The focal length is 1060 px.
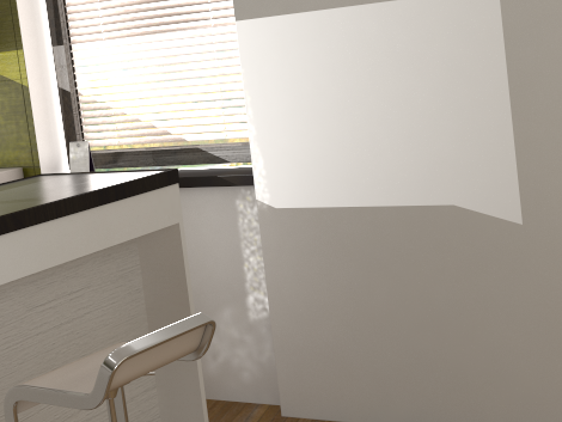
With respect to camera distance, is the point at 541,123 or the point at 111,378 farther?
the point at 541,123

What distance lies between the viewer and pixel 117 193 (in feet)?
11.7

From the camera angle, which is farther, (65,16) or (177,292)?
(65,16)

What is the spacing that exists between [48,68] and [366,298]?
1999mm

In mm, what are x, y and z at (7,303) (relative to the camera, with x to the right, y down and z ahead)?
(-866, 291, 3415)

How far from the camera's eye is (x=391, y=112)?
3930mm

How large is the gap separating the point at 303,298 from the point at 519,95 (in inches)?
48.4

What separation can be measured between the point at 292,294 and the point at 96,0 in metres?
1.70

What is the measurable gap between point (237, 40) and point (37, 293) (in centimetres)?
156

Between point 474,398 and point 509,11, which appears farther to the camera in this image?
point 474,398

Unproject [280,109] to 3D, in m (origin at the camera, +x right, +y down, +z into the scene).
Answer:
(0.00, -0.40, 4.17)

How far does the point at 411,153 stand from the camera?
12.9 ft

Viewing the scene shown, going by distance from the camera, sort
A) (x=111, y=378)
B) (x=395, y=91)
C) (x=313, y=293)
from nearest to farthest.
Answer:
(x=111, y=378) < (x=395, y=91) < (x=313, y=293)

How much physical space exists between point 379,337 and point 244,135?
1.11 metres

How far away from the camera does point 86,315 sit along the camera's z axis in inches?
147

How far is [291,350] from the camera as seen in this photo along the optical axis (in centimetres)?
437

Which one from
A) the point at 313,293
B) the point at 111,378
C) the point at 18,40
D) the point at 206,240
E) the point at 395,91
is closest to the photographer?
the point at 111,378

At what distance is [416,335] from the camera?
4.06 m

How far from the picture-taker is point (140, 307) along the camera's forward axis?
3.98 metres

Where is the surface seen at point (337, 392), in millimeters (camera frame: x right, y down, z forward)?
(230, 731, 4295)

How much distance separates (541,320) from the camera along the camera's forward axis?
149 inches

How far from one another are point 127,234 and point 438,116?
119 centimetres

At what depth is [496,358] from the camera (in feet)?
12.8
